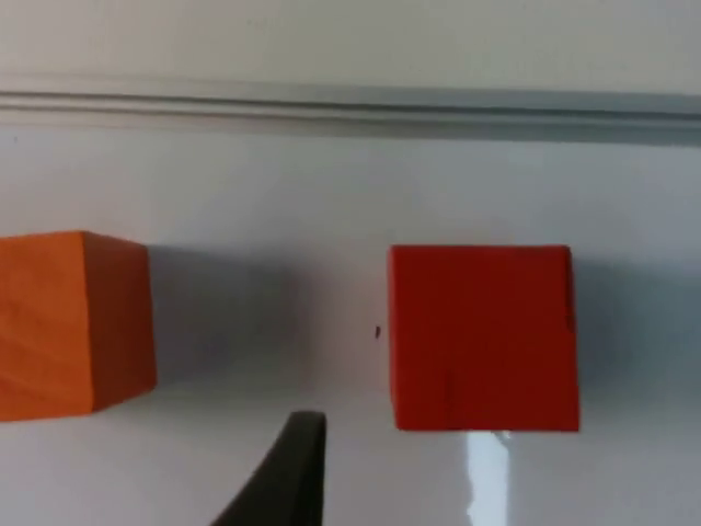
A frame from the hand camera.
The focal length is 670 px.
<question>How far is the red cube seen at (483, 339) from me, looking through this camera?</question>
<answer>18.0cm</answer>
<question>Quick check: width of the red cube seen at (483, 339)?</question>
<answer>4.9cm</answer>
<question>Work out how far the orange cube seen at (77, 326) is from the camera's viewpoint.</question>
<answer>18.5cm</answer>
